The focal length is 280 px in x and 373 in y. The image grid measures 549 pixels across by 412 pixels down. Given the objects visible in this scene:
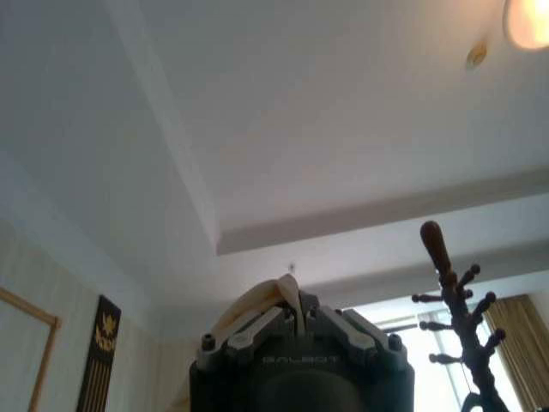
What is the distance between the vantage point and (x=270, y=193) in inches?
93.69

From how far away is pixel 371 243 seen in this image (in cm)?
288.9

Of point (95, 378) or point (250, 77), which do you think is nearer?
point (250, 77)

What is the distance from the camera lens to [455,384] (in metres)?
3.81

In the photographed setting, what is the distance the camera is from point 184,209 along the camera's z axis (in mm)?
2190

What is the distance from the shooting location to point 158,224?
2.27 metres

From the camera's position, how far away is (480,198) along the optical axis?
260.7 cm

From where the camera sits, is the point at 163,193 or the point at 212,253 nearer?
the point at 163,193

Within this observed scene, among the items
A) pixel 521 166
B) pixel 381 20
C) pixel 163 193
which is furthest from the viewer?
pixel 521 166

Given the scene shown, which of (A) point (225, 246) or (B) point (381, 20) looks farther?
(A) point (225, 246)

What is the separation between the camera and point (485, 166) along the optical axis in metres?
2.45

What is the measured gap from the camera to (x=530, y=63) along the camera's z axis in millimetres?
1807

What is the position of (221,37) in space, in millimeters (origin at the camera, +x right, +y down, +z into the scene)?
(-300, -703, 1495)

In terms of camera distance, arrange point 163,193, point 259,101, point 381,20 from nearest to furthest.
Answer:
point 381,20
point 259,101
point 163,193

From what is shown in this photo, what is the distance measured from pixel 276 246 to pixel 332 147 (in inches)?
37.62

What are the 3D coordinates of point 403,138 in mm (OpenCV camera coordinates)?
(966, -418, 2126)

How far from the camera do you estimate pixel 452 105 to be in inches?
77.54

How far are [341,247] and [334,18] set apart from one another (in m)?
1.77

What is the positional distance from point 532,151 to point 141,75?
120.43 inches

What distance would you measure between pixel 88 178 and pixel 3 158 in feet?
1.41

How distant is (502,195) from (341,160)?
1.66 metres

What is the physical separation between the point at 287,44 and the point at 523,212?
2864 millimetres

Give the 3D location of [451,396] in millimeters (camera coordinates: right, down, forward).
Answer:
(2382, 1893, 3777)
